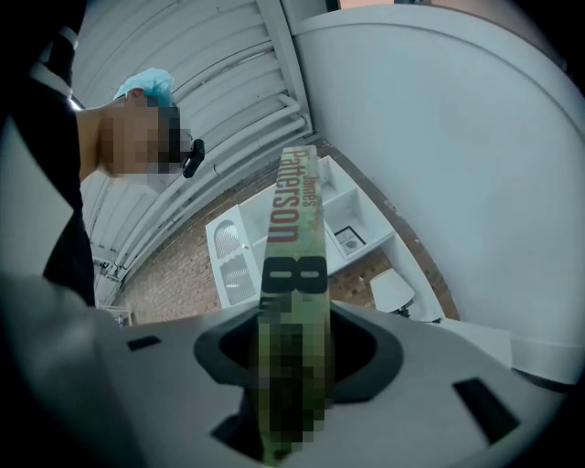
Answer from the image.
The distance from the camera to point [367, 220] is 0.77 m.
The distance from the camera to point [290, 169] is 0.12 m.
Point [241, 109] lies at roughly 1.14 m from the camera.
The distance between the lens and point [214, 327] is 0.06 m.
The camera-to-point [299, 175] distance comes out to 0.12 m.
